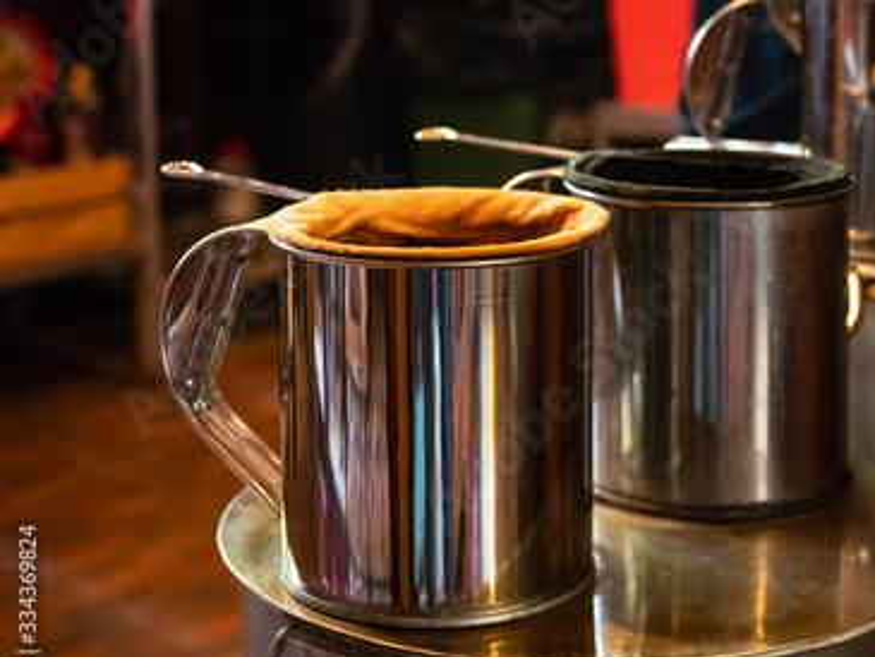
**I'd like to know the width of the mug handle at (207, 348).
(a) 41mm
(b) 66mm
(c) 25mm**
(c)

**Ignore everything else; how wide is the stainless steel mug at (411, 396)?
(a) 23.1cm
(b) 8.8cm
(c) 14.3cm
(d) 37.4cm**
(c)

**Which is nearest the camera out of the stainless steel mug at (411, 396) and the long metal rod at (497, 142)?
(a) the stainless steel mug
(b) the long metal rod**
(a)

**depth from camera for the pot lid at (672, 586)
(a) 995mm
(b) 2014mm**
(a)

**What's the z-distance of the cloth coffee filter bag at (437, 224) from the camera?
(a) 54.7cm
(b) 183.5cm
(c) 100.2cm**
(c)

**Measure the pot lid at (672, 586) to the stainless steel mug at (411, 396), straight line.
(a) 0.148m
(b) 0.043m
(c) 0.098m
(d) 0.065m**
(a)

